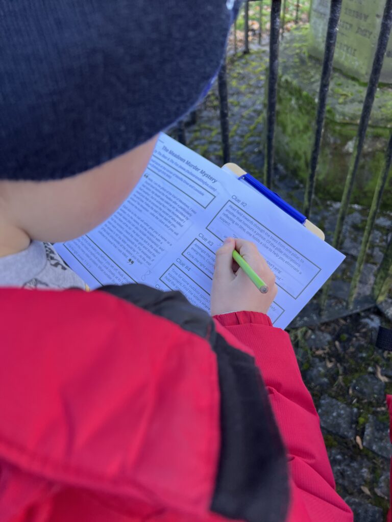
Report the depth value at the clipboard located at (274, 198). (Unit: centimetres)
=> The camera is 61.9 centimetres from the clipboard located at (274, 198).
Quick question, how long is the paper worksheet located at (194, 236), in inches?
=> It comes to about 11.3 inches.
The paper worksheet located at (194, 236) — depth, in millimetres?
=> Approximately 623 millimetres.
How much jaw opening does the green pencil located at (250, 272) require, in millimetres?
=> It's about 8 millimetres across.
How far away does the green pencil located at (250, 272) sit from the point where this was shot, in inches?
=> That's 22.0 inches.
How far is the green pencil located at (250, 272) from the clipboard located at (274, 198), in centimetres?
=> roughly 9.8 centimetres
